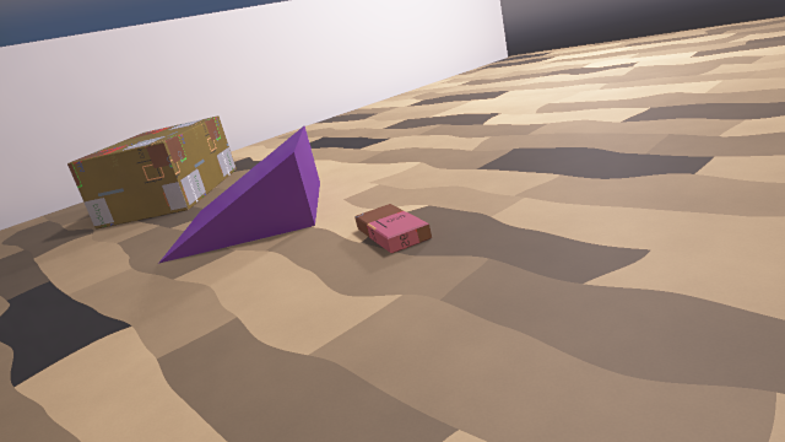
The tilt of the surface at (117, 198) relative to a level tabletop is 90 degrees.
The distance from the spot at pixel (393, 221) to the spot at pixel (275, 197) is 9.1 cm.
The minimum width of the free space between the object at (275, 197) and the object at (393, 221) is 4.0 cm.
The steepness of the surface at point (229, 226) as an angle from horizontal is 90 degrees.
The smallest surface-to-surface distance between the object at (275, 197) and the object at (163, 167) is 1.9 cm.
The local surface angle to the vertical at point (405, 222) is 90 degrees.
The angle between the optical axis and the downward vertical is 71 degrees.
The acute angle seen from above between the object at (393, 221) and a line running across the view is 66 degrees.
